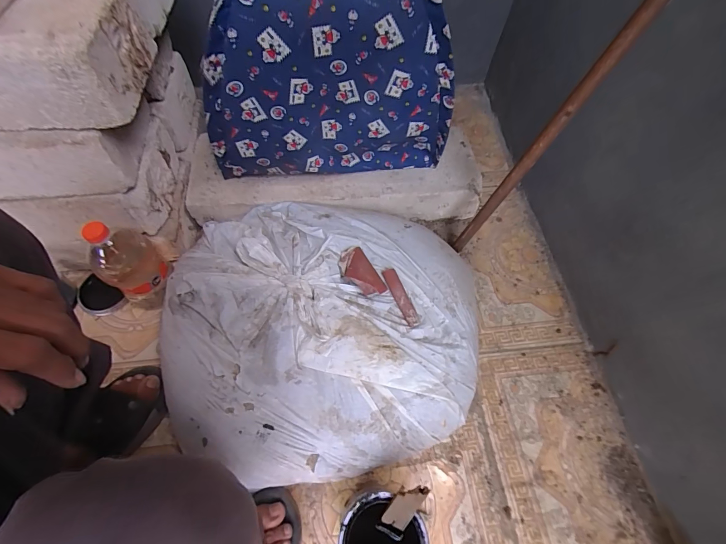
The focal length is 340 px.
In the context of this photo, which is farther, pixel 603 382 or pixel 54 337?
pixel 603 382

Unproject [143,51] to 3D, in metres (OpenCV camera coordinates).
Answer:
(-0.328, -0.330, 0.509)

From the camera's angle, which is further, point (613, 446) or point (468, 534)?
point (613, 446)

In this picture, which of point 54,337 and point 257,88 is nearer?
point 54,337

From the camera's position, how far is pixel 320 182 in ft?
2.26

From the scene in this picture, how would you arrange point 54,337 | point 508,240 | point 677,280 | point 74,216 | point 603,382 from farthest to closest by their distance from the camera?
1. point 508,240
2. point 603,382
3. point 74,216
4. point 677,280
5. point 54,337

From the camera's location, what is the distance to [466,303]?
1.850 ft

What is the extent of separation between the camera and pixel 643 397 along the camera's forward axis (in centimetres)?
53.2

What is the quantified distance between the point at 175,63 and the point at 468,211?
2.315ft

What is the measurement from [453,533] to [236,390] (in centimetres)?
37.9

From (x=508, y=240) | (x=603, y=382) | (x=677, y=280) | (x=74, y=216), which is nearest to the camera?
(x=677, y=280)

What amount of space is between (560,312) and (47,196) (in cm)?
90.4

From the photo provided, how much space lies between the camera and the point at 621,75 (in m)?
0.54

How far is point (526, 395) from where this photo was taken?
0.60m

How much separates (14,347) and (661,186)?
0.72m

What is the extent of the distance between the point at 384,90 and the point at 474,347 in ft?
1.38

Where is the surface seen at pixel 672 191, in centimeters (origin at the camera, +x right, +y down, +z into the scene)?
(43.1, -11.1, 47.4)

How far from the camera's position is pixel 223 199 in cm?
66.7

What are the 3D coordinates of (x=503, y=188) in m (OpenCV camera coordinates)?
(0.232, -0.138, 0.562)

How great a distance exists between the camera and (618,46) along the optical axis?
1.254 ft

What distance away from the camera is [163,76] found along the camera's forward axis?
2.133 ft

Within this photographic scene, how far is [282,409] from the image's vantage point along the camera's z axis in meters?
0.48

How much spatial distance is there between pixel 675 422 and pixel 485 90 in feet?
2.98
